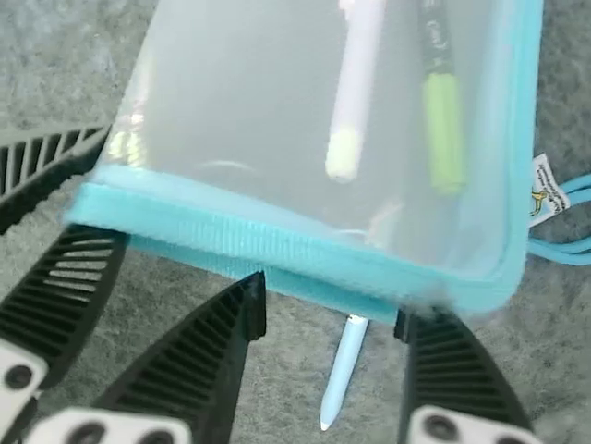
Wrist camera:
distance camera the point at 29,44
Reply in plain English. Somewhere near 200 mm.
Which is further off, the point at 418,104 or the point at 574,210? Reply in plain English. Looks like the point at 574,210.
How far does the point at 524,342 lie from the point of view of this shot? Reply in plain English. 231 mm.
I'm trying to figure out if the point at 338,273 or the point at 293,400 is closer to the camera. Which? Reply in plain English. Looks like the point at 338,273.
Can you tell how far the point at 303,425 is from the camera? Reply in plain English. It's roughly 241 mm from the lens.
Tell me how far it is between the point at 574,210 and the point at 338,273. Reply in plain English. Looks like 164 mm.
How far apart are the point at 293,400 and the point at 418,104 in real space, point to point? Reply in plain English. About 173 mm apart.
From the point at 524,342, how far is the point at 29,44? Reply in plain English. It comes to 298 mm.
